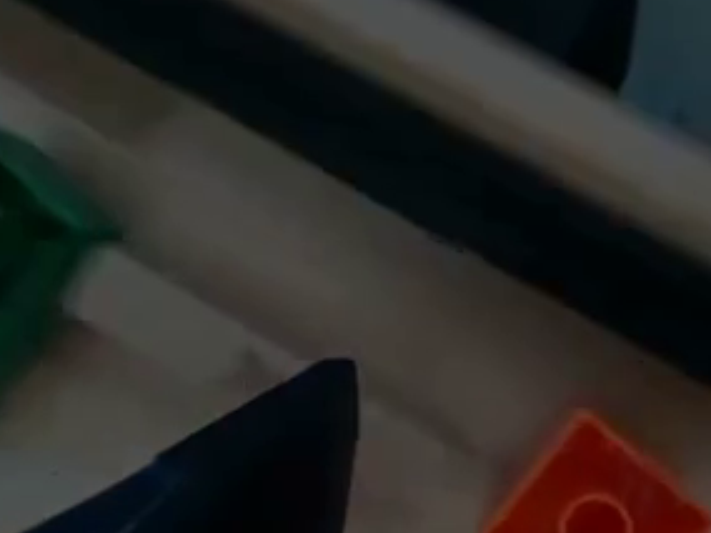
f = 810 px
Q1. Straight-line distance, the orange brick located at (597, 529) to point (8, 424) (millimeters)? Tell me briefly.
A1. 127 millimetres or so.

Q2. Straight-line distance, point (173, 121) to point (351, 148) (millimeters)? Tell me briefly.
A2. 46 millimetres or so.

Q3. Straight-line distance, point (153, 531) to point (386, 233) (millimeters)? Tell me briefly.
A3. 112 millimetres or so.

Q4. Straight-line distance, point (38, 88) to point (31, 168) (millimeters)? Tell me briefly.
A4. 33 millimetres or so.

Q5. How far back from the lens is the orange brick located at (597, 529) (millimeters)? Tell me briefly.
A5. Approximately 141 millimetres.

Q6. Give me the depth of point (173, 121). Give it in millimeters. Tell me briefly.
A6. Around 183 millimetres.

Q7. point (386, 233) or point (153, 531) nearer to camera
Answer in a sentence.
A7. Point (153, 531) is closer to the camera.

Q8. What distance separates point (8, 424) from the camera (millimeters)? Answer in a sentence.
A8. The depth is 190 millimetres.

